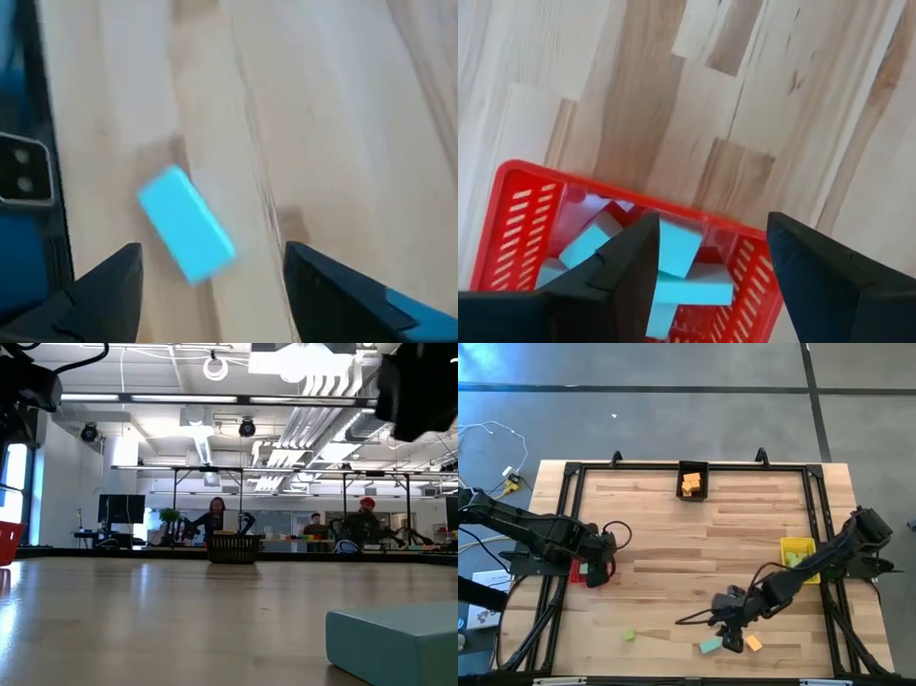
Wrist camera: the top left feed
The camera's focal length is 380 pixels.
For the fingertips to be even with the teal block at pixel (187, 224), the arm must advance 0.090 metres.
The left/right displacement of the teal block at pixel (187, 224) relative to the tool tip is 0.009 metres to the left.
